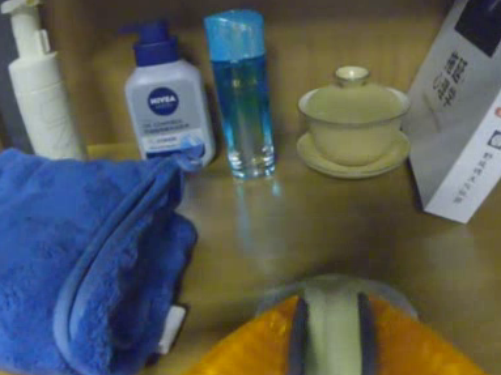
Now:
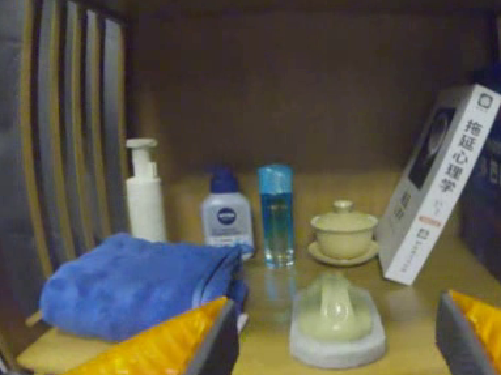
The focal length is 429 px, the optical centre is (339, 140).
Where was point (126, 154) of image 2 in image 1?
[6, 26]
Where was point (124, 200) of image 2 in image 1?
[12, 94]
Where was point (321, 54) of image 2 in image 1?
out of view
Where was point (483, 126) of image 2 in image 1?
out of view
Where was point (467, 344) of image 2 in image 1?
on the gripper
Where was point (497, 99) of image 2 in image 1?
out of view
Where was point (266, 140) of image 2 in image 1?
out of view
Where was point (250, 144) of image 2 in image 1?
out of view
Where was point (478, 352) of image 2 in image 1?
on the gripper
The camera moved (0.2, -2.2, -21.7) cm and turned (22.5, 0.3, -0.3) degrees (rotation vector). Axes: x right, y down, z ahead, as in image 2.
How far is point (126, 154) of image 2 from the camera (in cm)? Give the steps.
Match in image 1: (6, 26)
Lens distortion: too large to triangulate
Depth by eye ≈ 50.5 cm
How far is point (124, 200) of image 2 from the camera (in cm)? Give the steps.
Match in image 1: (12, 94)
Lens distortion: too large to triangulate
Depth by eye ≈ 49.5 cm
